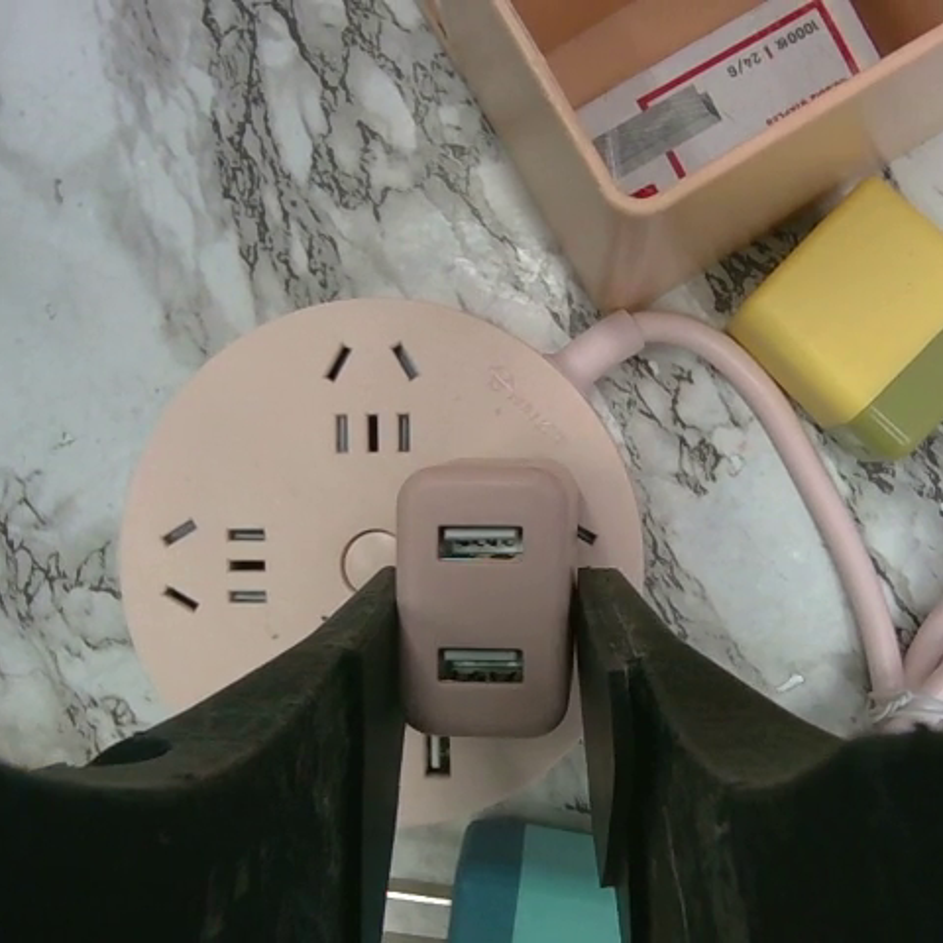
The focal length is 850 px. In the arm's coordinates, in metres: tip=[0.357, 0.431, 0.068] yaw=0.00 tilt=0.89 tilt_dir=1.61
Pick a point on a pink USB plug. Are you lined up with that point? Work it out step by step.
Pink USB plug: at (486, 511)
Going straight down, the gripper lands at: (497, 582)
Gap right in the image ~ 0.000 m
Gap up in the image ~ 0.013 m
Image right, in the arm's axes = (cos(yaw), sin(yaw)) = (cos(0.00), sin(0.00)) = (1.000, 0.000)
Image up, in the arm's axes = (-sin(yaw), cos(yaw)) = (0.000, 1.000)
Move = gap right * image right + gap up * image up = 0.000 * (1.000, 0.000) + 0.013 * (0.000, 1.000) = (0.000, 0.013) m
Target = tip + move = (0.357, 0.431) + (0.000, 0.013) = (0.357, 0.444) m
Distance to move = sqrt(0.000**2 + 0.013**2) = 0.013 m
Lined up (within 0.02 m)? 0.013 < 0.02, so yes
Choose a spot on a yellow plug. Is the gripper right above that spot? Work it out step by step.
Yellow plug: at (881, 323)
Going straight down, the gripper lands at: (497, 582)
Gap right in the image ~ 0.074 m
Gap up in the image ~ 0.048 m
Image right, in the arm's axes = (cos(yaw), sin(yaw)) = (cos(0.00), sin(0.00)) = (1.000, 0.000)
Image up, in the arm's axes = (-sin(yaw), cos(yaw)) = (0.000, 1.000)
Move = gap right * image right + gap up * image up = 0.074 * (1.000, 0.000) + 0.048 * (0.000, 1.000) = (0.074, 0.048) m
Target = tip + move = (0.357, 0.431) + (0.074, 0.048) = (0.431, 0.479) m
Distance to move = sqrt(0.074**2 + 0.048**2) = 0.088 m
Lined up (within 0.02 m)? 0.088 >= 0.02, so no
